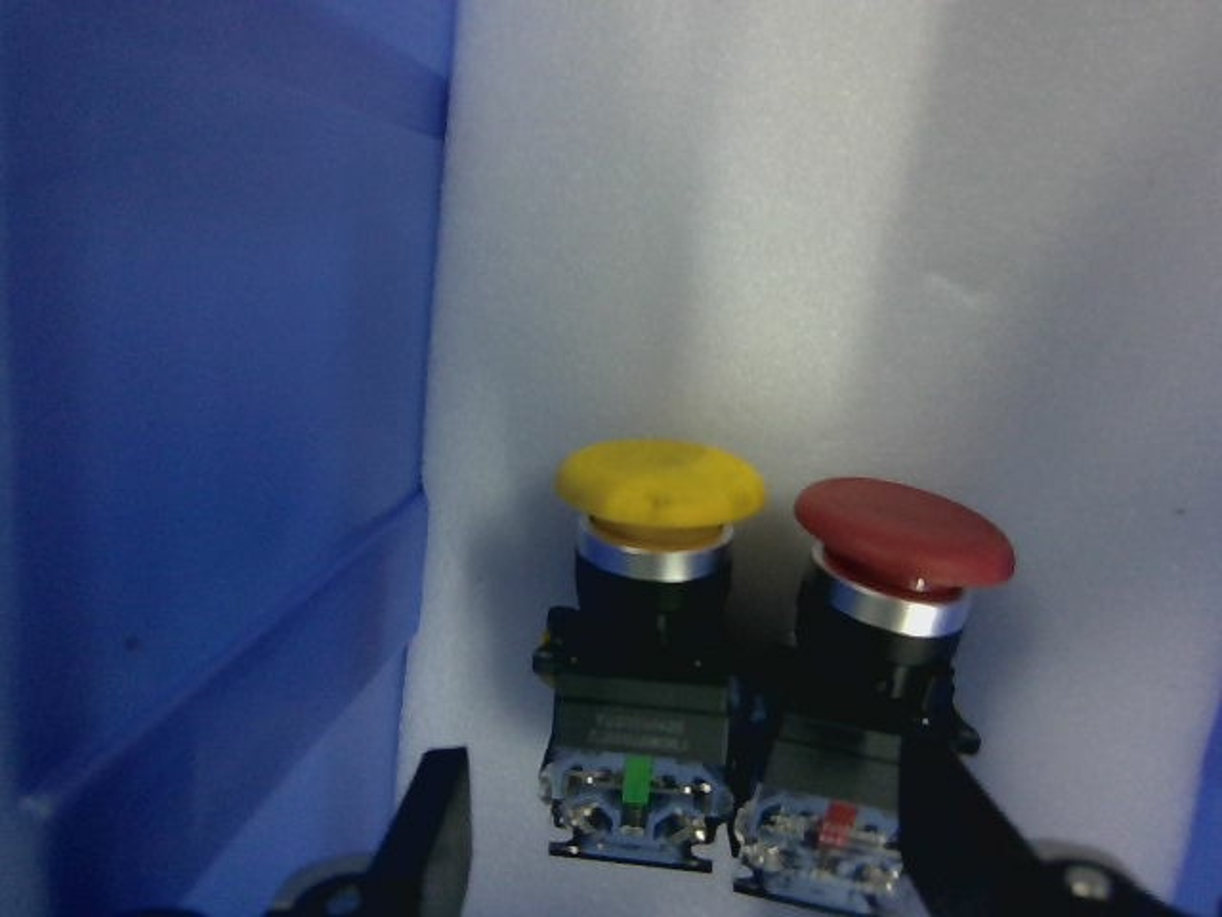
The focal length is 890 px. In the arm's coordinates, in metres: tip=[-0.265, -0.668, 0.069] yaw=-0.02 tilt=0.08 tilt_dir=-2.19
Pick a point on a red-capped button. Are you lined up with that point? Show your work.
Red-capped button: at (892, 535)
Going straight down, the gripper lands at: (680, 774)
Offset right in the image ≈ 0.038 m
Offset up in the image ≈ 0.043 m
Image right, in the arm's axes = (cos(yaw), sin(yaw)) = (cos(-0.02), sin(-0.02)) = (1.000, -0.020)
Image up, in the arm's axes = (-sin(yaw), cos(yaw)) = (0.020, 1.000)
Move = offset right * image right + offset up * image up = 0.038 * (1.000, -0.020) + 0.043 * (0.020, 1.000) = (0.039, 0.042) m
Target = tip + move = (-0.265, -0.668) + (0.039, 0.042) = (-0.226, -0.626) m
Length of the move = sqrt(0.039^2 + 0.042^2) = 0.057 m
Lined up (within 0.02 m)? 0.057 >= 0.02, so no
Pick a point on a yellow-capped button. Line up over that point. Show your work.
Yellow-capped button: at (652, 491)
Going straight down, the gripper lands at: (680, 774)
Offset right in the image ≈ -0.004 m
Offset up in the image ≈ 0.051 m
Image right, in the arm's axes = (cos(yaw), sin(yaw)) = (cos(-0.02), sin(-0.02)) = (1.000, -0.020)
Image up, in the arm's axes = (-sin(yaw), cos(yaw)) = (0.020, 1.000)
Move = offset right * image right + offset up * image up = -0.004 * (1.000, -0.020) + 0.051 * (0.020, 1.000) = (-0.003, 0.051) m
Target = tip + move = (-0.265, -0.668) + (-0.003, 0.051) = (-0.268, -0.617) m
Length of the move = sqrt((-0.003)^2 + 0.051^2) = 0.051 m
Lined up before the move (within 0.02 m)? 0.051 >= 0.02, so no
